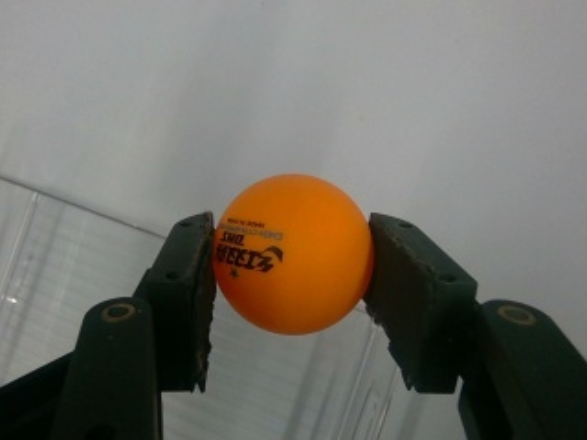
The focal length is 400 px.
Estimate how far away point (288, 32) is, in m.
0.26
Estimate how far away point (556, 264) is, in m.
0.22
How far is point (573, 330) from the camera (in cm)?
21.8
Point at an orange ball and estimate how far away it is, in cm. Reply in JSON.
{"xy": [292, 253], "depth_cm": 7.5}
